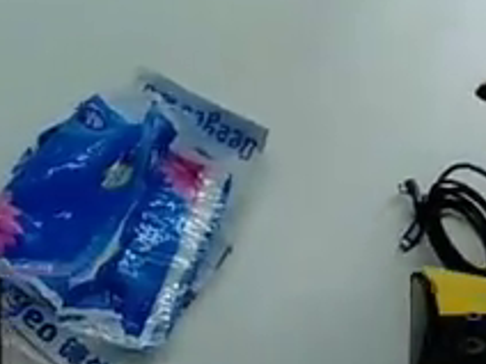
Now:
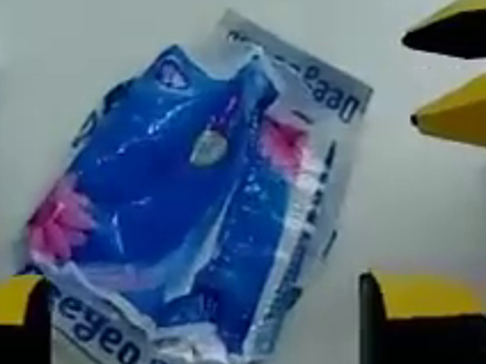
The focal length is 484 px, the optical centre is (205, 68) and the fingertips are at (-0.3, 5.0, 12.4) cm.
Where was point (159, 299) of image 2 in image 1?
[67, 282]
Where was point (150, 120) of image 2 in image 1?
[73, 153]
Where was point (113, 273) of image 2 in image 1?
[36, 267]
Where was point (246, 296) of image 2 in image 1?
[146, 294]
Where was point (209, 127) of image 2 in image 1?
[119, 159]
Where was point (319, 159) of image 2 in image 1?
[217, 187]
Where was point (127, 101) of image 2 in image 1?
[56, 140]
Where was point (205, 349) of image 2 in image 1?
[106, 329]
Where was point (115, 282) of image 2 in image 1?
[37, 272]
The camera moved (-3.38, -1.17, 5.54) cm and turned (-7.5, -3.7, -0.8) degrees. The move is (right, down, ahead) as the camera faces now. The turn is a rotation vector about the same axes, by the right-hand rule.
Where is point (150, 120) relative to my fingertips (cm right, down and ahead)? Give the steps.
Same point in image 1: (73, 153)
Lens distortion: too large to triangulate
Depth ~ 21.4 cm
Right of the camera = (x - centre x) * depth / focal length = (150 - 205) * 21.4 / 484 = -2.4 cm
Down from the camera = (y - centre y) * depth / focal length = (120 - 68) * 21.4 / 484 = 2.3 cm
From the fingertips = (right, down, depth) - fingertips = (-2.4, 2.3, 21.4) - (-0.3, 5.0, 12.4) = (-2.1, -2.7, 9.0) cm
Would closing now pinch that exact spot? no
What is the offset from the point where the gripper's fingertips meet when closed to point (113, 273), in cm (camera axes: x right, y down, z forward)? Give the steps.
Same point in image 1: (36, 267)
Lens distortion: too large to triangulate
Depth ~ 16.6 cm
Right of the camera ~ -3.4 cm
Down from the camera ~ 7.6 cm
From the fingertips = (right, down, depth) - fingertips = (-3.4, 7.6, 16.6) - (-0.3, 5.0, 12.4) = (-3.1, 2.6, 4.2) cm
Would closing now pinch that exact spot? no
